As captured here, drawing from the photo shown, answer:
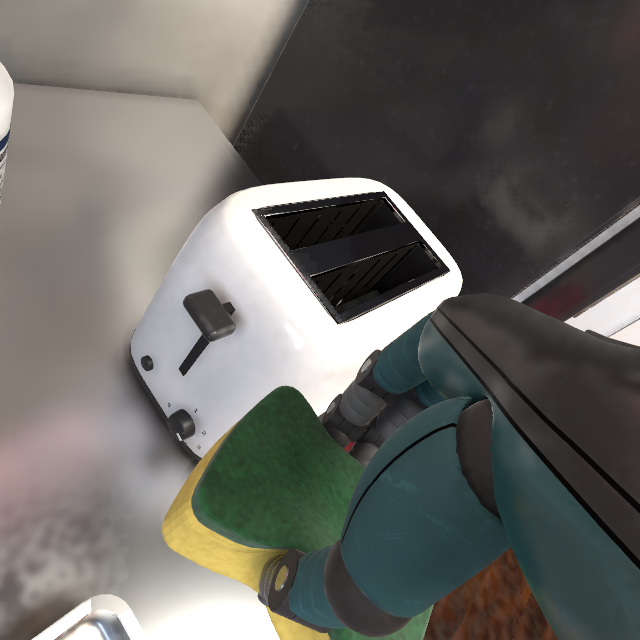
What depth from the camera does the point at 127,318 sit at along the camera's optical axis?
0.45 meters

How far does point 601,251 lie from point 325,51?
0.47 m

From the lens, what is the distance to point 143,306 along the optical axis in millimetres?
467

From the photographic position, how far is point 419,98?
2.042 feet

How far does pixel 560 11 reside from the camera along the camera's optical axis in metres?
0.50

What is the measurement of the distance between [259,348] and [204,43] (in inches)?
22.13

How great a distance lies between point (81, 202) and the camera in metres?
0.50

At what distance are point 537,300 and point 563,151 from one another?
0.18 m

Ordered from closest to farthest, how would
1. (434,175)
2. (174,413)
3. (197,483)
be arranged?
(197,483) → (174,413) → (434,175)

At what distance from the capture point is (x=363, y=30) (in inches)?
25.35

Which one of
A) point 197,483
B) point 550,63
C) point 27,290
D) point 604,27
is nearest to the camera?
point 197,483

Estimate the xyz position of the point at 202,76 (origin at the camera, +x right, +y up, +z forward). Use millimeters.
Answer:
(-179, 371, 715)

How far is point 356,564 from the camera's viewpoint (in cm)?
9.8

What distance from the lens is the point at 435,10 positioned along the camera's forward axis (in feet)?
1.90

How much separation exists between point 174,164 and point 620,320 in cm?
144.2

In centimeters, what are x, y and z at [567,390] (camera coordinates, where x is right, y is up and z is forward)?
(3.7, -1.0, 7.0)

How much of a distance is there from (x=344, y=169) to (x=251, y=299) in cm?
48.1

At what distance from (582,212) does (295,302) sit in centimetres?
41.7

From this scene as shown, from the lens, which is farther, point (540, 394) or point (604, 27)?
point (604, 27)

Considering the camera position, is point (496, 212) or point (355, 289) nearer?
point (355, 289)

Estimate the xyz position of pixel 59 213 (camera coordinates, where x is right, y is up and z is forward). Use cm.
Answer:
(-26.4, 10.8, 47.5)

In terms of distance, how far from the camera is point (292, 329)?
29.5 cm

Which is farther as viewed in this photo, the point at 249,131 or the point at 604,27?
the point at 249,131
